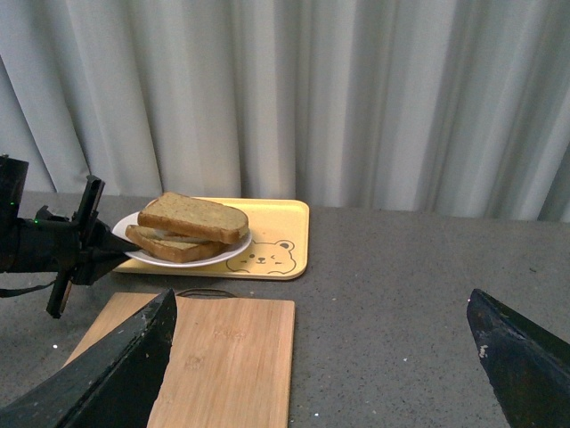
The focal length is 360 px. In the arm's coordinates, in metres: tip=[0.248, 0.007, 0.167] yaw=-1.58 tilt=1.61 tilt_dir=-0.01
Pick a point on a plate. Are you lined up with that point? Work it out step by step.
Plate: at (232, 250)
Spot straight below the gripper: below the picture
Gap right in the picture ≈ -0.093 m
Gap up in the picture ≈ 0.363 m
Picture right, in the arm's axes = (cos(yaw), sin(yaw)) = (cos(-1.58), sin(-1.58)) = (-0.009, -1.000)
Picture up, in the arm's axes = (-sin(yaw), cos(yaw)) = (1.000, -0.009)
Move = gap right × picture right + gap up × picture up = -0.093 × (-0.009, -1.000) + 0.363 × (1.000, -0.009) = (0.364, 0.090) m
New position = tip + move = (0.248, 0.007) + (0.364, 0.090) = (0.612, 0.097) m
Length of the move = √(0.364² + 0.090²) = 0.375 m
Lined up (within 0.02 m)? 0.375 ≥ 0.02, so no
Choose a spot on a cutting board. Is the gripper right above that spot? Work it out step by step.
Cutting board: at (228, 370)
Spot straight below the gripper: below the picture
Gap right in the picture ≈ -0.074 m
Gap up in the picture ≈ 0.171 m
Picture right, in the arm's axes = (cos(yaw), sin(yaw)) = (cos(-1.58), sin(-1.58)) = (-0.009, -1.000)
Picture up, in the arm's axes = (-sin(yaw), cos(yaw)) = (1.000, -0.009)
Move = gap right × picture right + gap up × picture up = -0.074 × (-0.009, -1.000) + 0.171 × (1.000, -0.009) = (0.172, 0.072) m
New position = tip + move = (0.248, 0.007) + (0.172, 0.072) = (0.420, 0.079) m
Length of the move = √(0.172² + 0.072²) = 0.186 m
Lined up (within 0.02 m)? 0.186 ≥ 0.02, so no
